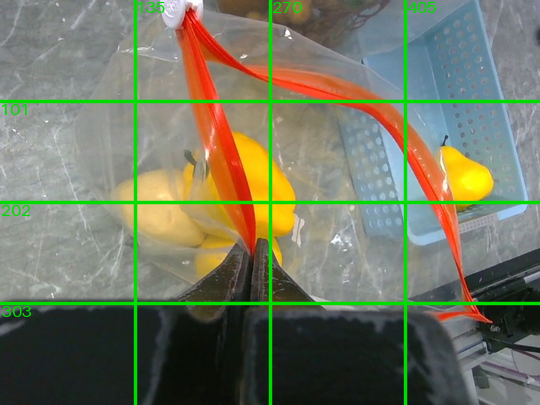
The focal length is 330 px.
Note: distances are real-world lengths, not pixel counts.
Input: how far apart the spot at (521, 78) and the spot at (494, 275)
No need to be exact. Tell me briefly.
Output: Roughly 358 mm.
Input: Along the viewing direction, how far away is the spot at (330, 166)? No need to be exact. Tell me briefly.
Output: Somewhere near 412 mm.
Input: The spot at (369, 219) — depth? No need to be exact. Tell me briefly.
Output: 408 mm.
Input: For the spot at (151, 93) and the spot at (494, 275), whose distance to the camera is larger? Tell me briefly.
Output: Probably the spot at (494, 275).
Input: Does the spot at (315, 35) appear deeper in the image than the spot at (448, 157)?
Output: No
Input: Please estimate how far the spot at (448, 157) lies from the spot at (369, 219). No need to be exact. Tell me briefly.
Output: About 148 mm, straight-line.
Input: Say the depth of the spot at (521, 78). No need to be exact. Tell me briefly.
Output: I'd say 583 mm.
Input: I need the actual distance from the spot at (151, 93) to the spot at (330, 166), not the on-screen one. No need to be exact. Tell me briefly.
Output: Somewhere around 222 mm.
